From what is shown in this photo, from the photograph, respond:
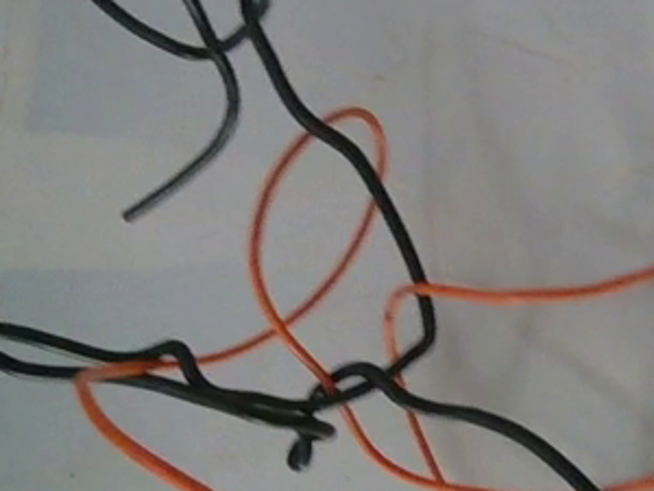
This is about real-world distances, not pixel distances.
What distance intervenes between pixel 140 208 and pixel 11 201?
0.11 m

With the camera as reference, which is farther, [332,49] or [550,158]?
[332,49]

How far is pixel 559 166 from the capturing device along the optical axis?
0.488 ft

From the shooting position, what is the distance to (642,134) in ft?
0.44

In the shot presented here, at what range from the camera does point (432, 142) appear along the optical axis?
174mm

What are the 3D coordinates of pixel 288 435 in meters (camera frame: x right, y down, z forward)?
(-0.009, 0.047, 0.213)

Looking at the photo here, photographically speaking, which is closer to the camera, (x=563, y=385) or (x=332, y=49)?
(x=563, y=385)

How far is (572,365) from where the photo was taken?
146 millimetres

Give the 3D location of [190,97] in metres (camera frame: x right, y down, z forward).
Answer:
(-0.038, -0.042, 0.252)

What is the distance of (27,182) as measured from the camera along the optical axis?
0.35 m

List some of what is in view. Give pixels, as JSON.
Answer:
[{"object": "small knot", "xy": [301, 409]}, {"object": "orange wire", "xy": [628, 282]}]

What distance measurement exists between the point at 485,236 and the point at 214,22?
0.379 ft

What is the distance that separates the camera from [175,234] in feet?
0.85

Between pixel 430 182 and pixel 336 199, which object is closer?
pixel 430 182

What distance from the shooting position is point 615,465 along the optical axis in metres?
0.14

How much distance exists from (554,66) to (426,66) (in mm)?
33

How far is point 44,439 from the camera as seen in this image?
33.7 centimetres

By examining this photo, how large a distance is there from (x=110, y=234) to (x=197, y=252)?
0.185 ft
